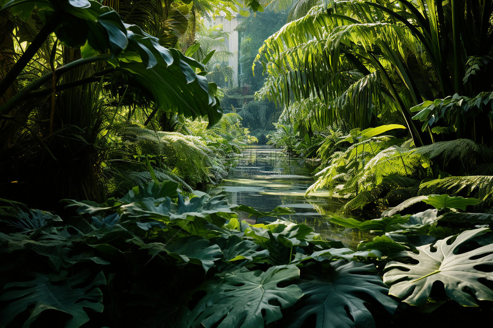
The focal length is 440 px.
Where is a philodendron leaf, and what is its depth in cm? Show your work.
Position in the image: (247, 298)
Edges: (191, 316), (297, 285)
Apparent size = sqrt((297 - 191)^2 + (316 - 285)^2) = 110 px
Actual size: about 48.7 cm
Distance = focal length * actual size / apparent size = 440 * 48.7 / 110 = 194.8 cm
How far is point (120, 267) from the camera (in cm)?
219.5
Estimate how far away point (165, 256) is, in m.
2.132
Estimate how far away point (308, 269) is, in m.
2.181
